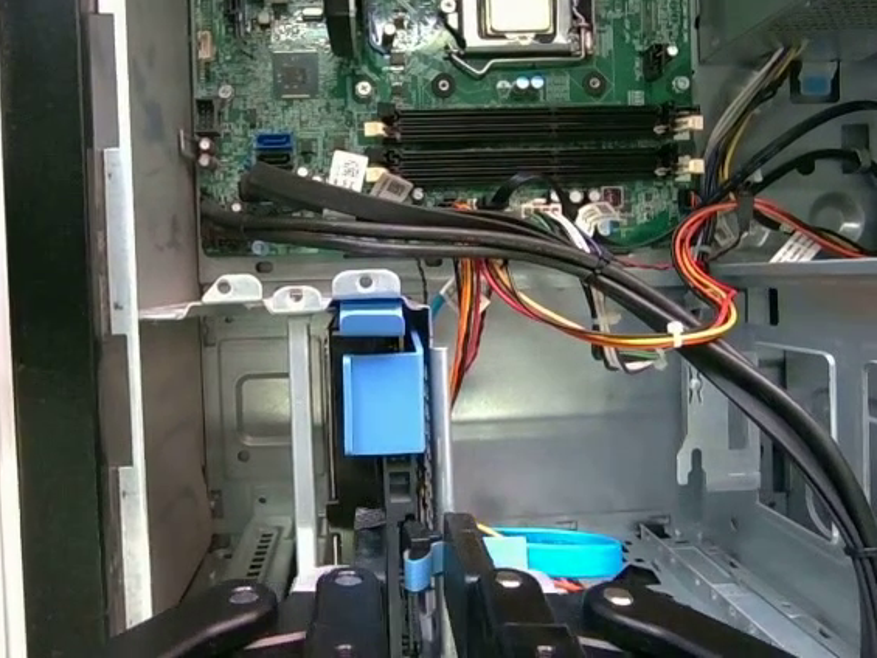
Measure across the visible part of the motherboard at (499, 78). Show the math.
True size ≈ 24.6 cm
Edge pixels: (194, 78), (691, 78)
Size in pixels = 691 − 194 = 497 px
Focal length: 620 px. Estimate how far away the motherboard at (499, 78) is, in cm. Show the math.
Distance from the camera = focal length × true size / size in pixels = 620 × 24.6 / 497 = 30.7 cm
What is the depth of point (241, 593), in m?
0.103
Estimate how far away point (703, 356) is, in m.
0.227
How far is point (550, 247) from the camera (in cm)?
24.1
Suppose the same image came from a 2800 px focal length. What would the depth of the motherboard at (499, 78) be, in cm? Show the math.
Distance from the camera = focal length × true size / size in pixels = 2800 × 24.6 / 497 = 138.6 cm
